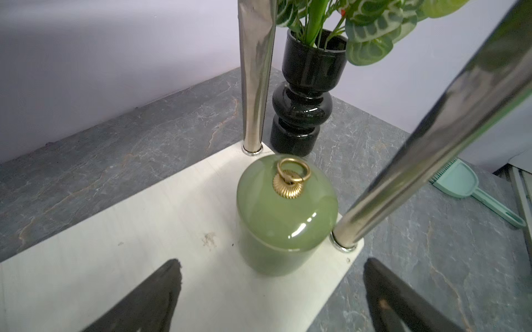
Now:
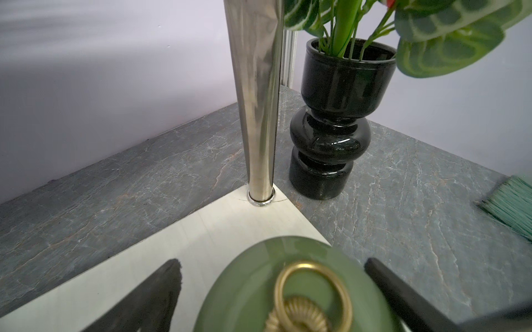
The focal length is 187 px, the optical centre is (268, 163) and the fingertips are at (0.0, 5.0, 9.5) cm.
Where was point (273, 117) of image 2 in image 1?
[265, 87]
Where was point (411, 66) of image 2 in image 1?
[353, 57]
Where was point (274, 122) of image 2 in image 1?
[265, 91]
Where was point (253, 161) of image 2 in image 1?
[249, 119]
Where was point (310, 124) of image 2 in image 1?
[288, 95]
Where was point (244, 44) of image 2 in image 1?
[249, 35]
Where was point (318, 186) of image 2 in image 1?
[294, 147]
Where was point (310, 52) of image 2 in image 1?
[289, 39]
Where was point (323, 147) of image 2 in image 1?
[298, 114]
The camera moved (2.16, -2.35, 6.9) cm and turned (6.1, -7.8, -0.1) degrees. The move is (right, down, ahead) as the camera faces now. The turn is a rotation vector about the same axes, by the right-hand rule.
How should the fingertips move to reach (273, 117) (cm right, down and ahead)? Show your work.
Match in image 1: (265, 87)
Lens distortion: small
With the camera's turn undone = (265, 87) rotated by (-6.1, 7.8, 0.1) degrees = (290, 109)
Disparity in x = 290 - 273 = 17 px
Pixels from centre = 290 - 268 = 22 px
Depth = (focal length * move right - pixels from centre * move ahead) / disparity = (187 * 2.16 - 22 * 6.9) / 17 = (403.92 - 151.8) / 17 = 252.12 / 17 = 14.8 cm
Right of the camera ≈ 0.4 cm
Down from the camera ≈ -3.4 cm
Offset = (right, down, depth) - fingertips = (0.4, -3.4, 14.8) - (0.0, 5.0, 9.5) = (0.4, -8.4, 5.3) cm
Would closing now pinch that exact spot? no
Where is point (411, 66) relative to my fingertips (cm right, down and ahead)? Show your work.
Match in image 1: (353, 57)
Lens distortion: small
With the camera's turn undone = (353, 57) rotated by (-6.1, 7.8, 0.1) degrees = (380, 76)
Disparity in x = 380 - 411 = -31 px
Pixels from centre = 380 - 268 = 112 px
Depth = (focal length * move right - pixels from centre * move ahead) / disparity = (187 * 2.16 - 112 * 6.9) / (-31) = (403.92 - 772.8) / (-31) = -368.88 / (-31) = 11.9 cm
Right of the camera ≈ 9.1 cm
Down from the camera ≈ -5.8 cm
Offset = (right, down, depth) - fingertips = (9.1, -5.8, 11.9) - (0.0, 5.0, 9.5) = (9.1, -10.8, 2.4) cm
Would closing now pinch that exact spot? no
